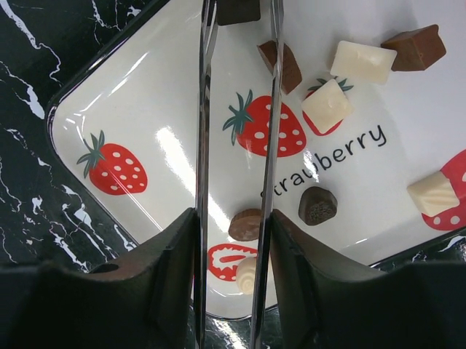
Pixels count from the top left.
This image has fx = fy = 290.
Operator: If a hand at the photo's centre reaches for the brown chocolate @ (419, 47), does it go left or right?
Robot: right
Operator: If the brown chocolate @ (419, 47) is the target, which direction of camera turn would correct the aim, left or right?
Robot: right
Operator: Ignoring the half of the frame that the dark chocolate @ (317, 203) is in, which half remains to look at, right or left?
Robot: left
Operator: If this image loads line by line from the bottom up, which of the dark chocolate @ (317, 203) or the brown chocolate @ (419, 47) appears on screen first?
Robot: the dark chocolate
